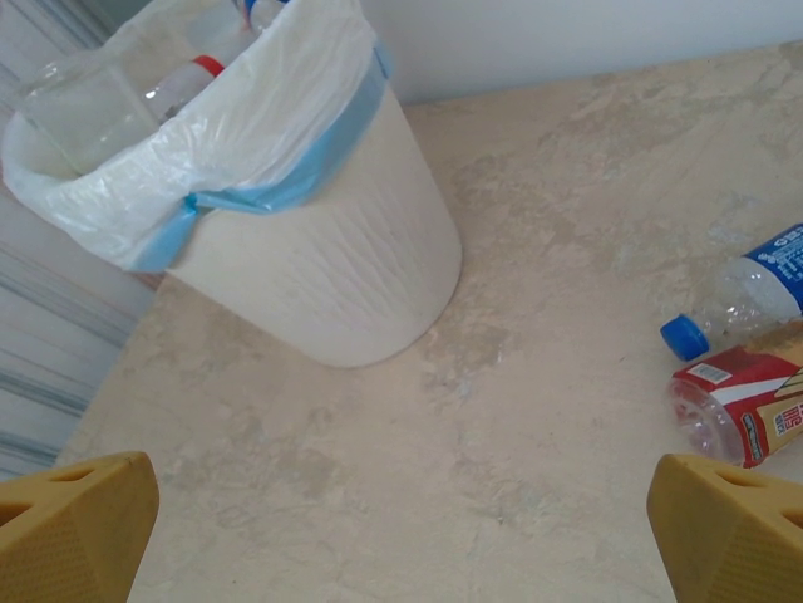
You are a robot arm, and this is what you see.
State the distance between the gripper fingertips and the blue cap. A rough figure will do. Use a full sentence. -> The straight-line distance between the gripper tips and the blue cap is 32 cm.
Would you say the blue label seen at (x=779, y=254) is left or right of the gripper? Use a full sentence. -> In this image, the blue label seen at (x=779, y=254) sits on the gripper's right.
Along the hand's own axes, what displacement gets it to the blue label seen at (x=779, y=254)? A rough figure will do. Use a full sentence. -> Go 25 cm to the right, 5 cm down and 23 cm forward.
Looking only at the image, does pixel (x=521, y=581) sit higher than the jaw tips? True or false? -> False.
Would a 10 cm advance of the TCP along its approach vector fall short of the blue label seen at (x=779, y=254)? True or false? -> true
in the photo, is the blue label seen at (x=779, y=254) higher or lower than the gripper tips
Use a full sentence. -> The blue label seen at (x=779, y=254) is higher in the photo.
